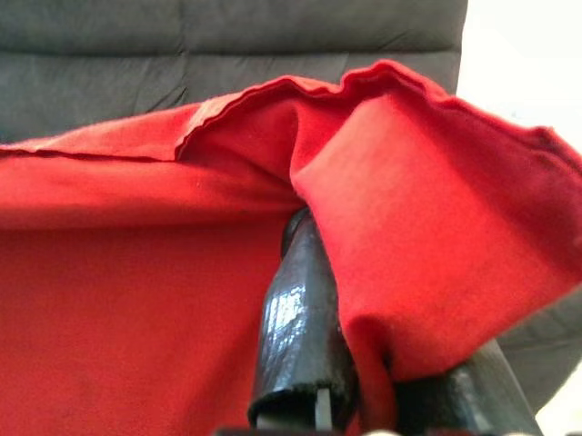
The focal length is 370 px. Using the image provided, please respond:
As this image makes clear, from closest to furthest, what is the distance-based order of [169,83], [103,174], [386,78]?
1. [386,78]
2. [103,174]
3. [169,83]

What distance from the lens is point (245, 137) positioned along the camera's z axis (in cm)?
7.9

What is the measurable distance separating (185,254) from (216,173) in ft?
0.089

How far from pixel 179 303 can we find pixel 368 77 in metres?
0.073

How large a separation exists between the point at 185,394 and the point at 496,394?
0.242ft

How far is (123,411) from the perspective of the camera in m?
0.101

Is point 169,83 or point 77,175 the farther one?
point 169,83

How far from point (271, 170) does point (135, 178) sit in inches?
1.19

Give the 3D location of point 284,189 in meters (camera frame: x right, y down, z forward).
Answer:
(-0.001, -0.006, 0.084)

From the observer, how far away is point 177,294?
3.89 inches

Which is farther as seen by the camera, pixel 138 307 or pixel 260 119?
pixel 138 307

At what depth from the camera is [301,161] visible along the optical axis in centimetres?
7.1

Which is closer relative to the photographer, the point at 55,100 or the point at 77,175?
the point at 77,175

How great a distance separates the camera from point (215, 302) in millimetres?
96

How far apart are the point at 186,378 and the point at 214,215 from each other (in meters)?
0.045

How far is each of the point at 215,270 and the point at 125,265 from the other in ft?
0.085

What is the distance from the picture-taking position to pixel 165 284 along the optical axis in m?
0.099

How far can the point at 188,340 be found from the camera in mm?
98

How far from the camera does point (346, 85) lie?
65 millimetres

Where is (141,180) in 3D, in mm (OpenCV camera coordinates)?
(-33, -7, 82)

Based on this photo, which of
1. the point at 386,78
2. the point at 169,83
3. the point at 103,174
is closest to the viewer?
the point at 386,78

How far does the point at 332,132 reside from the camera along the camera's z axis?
71 millimetres

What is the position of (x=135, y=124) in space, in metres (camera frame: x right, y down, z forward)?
(-0.035, -0.021, 0.086)
